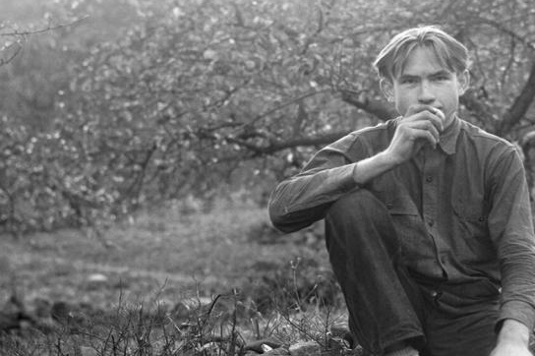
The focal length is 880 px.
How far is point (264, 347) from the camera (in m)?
4.594
